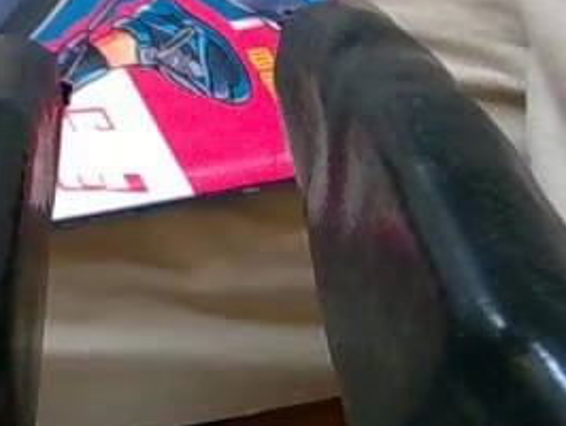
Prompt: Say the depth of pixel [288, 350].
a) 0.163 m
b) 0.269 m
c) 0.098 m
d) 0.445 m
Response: b)

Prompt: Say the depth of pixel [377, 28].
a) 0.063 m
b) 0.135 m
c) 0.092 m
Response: c)

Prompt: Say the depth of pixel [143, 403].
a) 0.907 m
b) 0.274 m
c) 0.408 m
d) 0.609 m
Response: b)

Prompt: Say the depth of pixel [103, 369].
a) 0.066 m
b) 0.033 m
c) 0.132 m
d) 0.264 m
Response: d)

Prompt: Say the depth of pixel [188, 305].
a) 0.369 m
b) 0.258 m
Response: b)

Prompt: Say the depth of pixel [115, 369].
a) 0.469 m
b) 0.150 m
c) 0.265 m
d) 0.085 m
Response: c)

